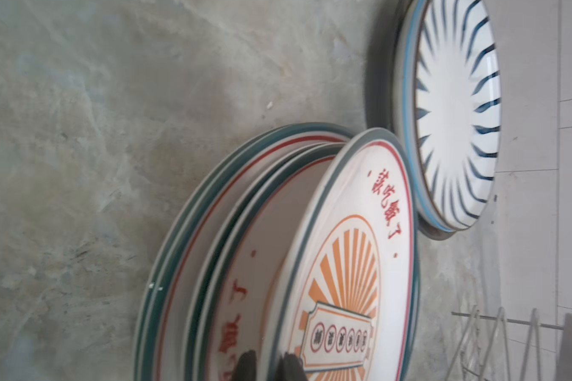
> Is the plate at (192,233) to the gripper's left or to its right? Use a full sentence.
Relative to my fingers, the plate at (192,233) is on my left.
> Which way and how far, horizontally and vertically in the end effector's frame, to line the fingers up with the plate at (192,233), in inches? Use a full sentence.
In the end effector's frame, pointing the fingers straight at the plate at (192,233) calls for a shift of 1.1 inches left and 1.2 inches up.
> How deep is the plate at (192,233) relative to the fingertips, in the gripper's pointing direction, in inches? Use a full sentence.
To be level with the plate at (192,233), the gripper must still advance 1.0 inches.
